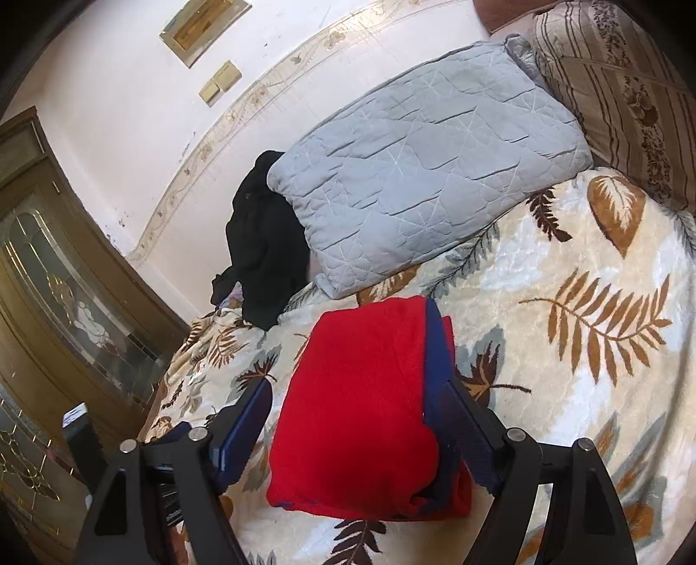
what's the real distance the folded red garment at pixel (x=361, y=413) to the spot at pixel (x=359, y=432) 1.9 centimeters
Determine whether the spot at pixel (x=459, y=268) is located at a distance greater than 23 centimeters from the camera. (yes/no) yes
Which of the spot at pixel (x=400, y=510) and the folded red garment at pixel (x=361, y=413) is at the greater distance from the camera? the folded red garment at pixel (x=361, y=413)
Range to the spot at pixel (x=359, y=432)? 21.1 centimeters
I'd like to know how much farther the spot at pixel (x=341, y=242) is than the spot at pixel (x=300, y=503) from where the camera is. 23.4 centimeters
